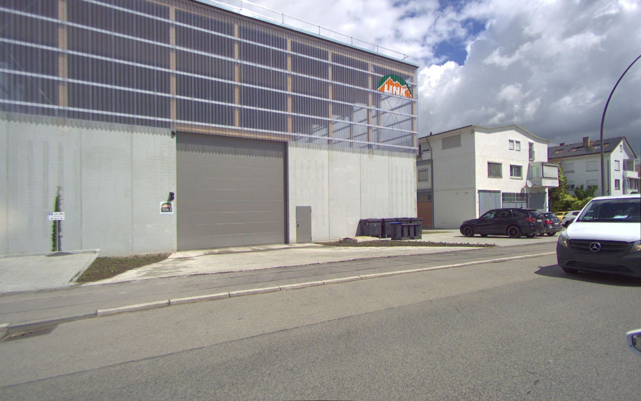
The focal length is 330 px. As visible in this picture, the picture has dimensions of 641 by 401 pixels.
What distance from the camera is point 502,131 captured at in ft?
113

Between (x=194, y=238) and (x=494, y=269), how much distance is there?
14531 millimetres

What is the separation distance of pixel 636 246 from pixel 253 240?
53.5 ft

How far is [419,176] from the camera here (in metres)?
37.6

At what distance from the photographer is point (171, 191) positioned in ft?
54.3

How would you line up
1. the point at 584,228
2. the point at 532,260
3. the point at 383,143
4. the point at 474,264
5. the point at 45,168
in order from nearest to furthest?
the point at 584,228 < the point at 474,264 < the point at 532,260 < the point at 45,168 < the point at 383,143

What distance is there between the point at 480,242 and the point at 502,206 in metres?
23.8

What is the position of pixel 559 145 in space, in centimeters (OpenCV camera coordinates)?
(4135, -957, 5742)

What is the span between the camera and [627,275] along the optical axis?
7199mm

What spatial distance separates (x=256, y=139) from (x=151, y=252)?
8076 mm

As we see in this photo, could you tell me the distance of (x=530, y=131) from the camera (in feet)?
122

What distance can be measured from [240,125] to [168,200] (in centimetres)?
550

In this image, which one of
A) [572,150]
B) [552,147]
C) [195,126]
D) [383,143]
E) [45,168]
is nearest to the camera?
[45,168]

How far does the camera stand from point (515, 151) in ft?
117

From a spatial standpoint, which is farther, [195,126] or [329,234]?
[329,234]

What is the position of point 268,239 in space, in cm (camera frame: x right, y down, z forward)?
(-325, 208, 1964)

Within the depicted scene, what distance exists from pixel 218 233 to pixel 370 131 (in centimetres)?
1237

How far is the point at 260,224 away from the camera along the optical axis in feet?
63.6

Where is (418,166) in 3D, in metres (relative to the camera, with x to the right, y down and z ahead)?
(10.91, -3.95, 37.65)

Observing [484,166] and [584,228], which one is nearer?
[584,228]

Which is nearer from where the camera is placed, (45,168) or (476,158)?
(45,168)

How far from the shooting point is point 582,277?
23.2 feet

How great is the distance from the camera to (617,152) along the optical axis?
51.6 m
